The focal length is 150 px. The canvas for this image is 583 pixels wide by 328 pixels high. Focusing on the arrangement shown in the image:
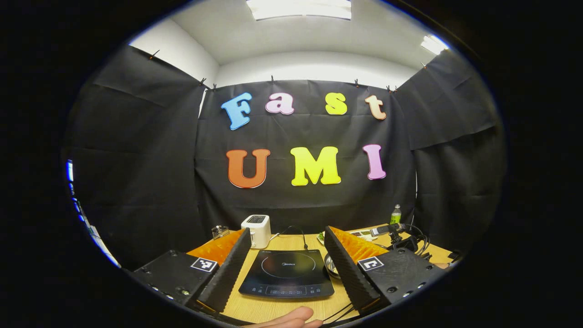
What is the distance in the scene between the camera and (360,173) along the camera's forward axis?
3.068 feet

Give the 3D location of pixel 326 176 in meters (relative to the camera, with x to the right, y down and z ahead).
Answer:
(0.248, 0.078, 0.966)

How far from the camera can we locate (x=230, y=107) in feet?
3.500

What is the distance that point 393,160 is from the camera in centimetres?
92.9

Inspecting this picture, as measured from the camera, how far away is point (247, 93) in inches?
42.78

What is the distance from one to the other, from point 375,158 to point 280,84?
1050 mm

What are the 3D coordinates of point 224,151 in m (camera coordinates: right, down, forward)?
(-0.477, -0.121, 0.985)

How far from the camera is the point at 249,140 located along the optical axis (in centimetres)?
101.3

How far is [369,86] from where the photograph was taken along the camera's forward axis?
1.078 m

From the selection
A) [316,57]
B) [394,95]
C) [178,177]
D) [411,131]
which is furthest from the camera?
[316,57]

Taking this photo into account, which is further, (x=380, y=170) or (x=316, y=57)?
(x=316, y=57)

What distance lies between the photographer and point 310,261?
451 millimetres

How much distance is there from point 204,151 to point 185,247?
807mm

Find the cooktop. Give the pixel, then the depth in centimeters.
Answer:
(287, 274), 37.0 centimeters

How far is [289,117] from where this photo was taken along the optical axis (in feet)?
3.418

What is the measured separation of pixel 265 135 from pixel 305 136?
0.288m

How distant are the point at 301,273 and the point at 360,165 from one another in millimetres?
853

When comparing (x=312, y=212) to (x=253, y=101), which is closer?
(x=312, y=212)
